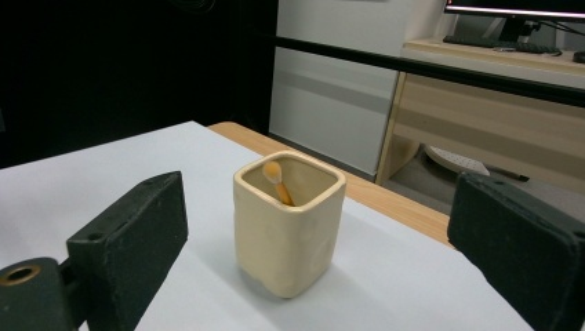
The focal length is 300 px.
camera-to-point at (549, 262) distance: 6cm
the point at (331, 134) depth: 168cm
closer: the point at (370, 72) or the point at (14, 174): The point at (14, 174)
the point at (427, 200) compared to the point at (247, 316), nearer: The point at (247, 316)
